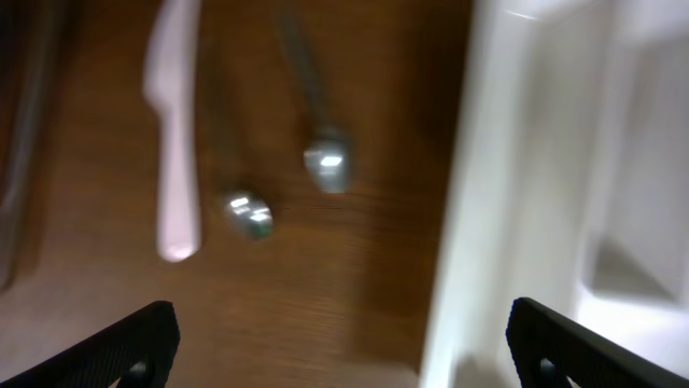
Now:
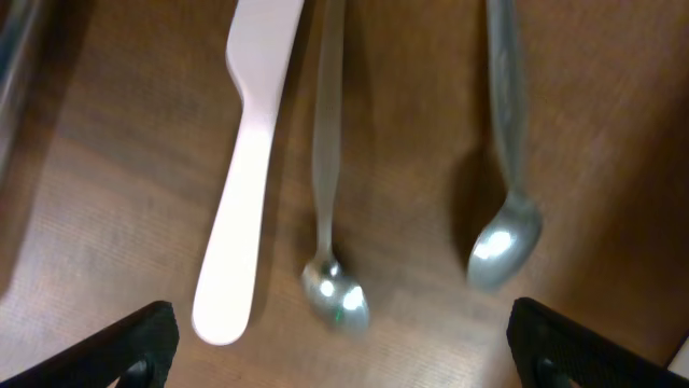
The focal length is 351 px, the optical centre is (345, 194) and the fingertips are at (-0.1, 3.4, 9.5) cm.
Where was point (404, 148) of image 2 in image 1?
[263, 121]
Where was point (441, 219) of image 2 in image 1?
[298, 155]
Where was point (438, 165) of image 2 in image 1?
[285, 126]
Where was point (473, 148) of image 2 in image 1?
[301, 112]
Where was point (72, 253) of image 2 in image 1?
[77, 231]
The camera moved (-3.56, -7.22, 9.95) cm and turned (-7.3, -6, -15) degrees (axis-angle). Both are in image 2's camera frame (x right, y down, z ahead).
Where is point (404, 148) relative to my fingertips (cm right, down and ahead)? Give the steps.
Same point in image 1: (263, 121)
Lens distortion: small
With the camera's turn undone = (263, 121) rotated by (7.3, 6, 15) degrees = (326, 60)
Parallax in y = 60 - 148 = -88 px
Pixels from centre = 60 - 194 = -134 px
Depth = (focal length × move down - pixels from centre × move ahead) / parallax = (351 × (-7.22) - (-134) × 9.95) / (-88) = (-2534.22 - (-1333.3)) / (-88) = -1200.92 / (-88) = 13.6 cm
Right of the camera = (x - centre x) × depth / focal length = (404 - 345) × 13.6 / 351 = 2.3 cm
Down from the camera = (y - centre y) × depth / focal length = (148 - 194) × 13.6 / 351 = -1.8 cm
Offset = (right, down, depth) - fingertips = (2.3, -1.8, 13.6) - (-0.1, 3.4, 9.5) = (2.4, -5.2, 4.1) cm
Is that point where the fingertips would close? no
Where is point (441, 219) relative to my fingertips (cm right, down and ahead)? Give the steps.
Same point in image 1: (298, 155)
Lens distortion: small
With the camera's turn undone = (298, 155) rotated by (7.3, 6, 15) degrees = (352, 103)
Parallax in y = 103 - 219 = -116 px
Pixels from centre = 103 - 194 = -91 px
Depth = (focal length × move down - pixels from centre × move ahead) / parallax = (351 × (-7.22) - (-91) × 9.95) / (-116) = (-2534.22 - (-905.45)) / (-116) = -1628.77 / (-116) = 14.0 cm
Right of the camera = (x - centre x) × depth / focal length = (441 - 345) × 14.0 / 351 = 3.8 cm
Down from the camera = (y - centre y) × depth / focal length = (219 - 194) × 14.0 / 351 = 1.0 cm
Offset = (right, down, depth) - fingertips = (3.8, 1.0, 14.0) - (-0.1, 3.4, 9.5) = (3.9, -2.4, 4.5) cm
Is that point where the fingertips would close? no
